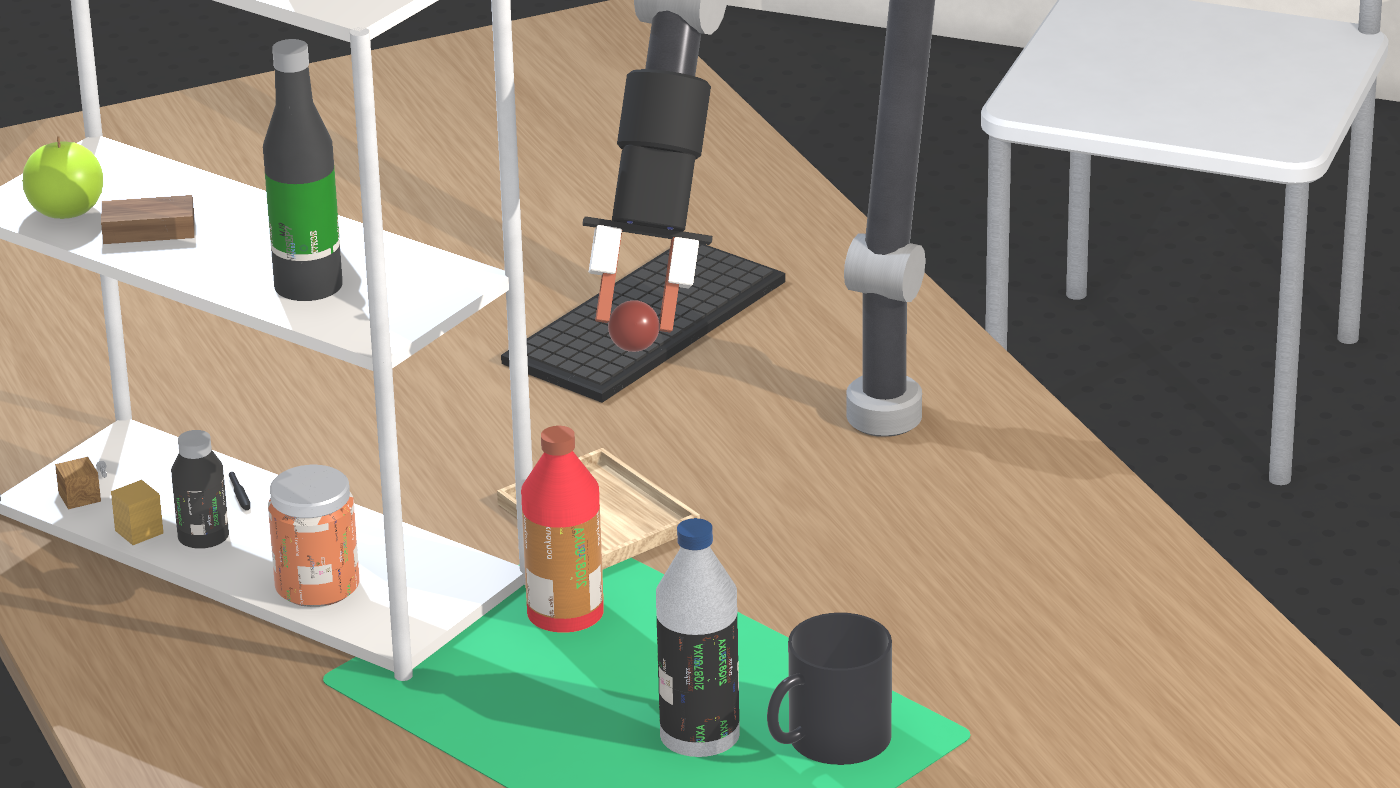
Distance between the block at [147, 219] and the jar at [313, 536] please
32 centimeters.
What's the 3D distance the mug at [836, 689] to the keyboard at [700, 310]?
78 centimeters.
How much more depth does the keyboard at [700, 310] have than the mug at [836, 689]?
69 centimeters.
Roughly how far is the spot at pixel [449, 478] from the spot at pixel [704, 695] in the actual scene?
53 centimeters.
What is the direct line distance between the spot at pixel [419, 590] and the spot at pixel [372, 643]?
9 centimeters.
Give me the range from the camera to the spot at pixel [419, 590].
379 centimeters.
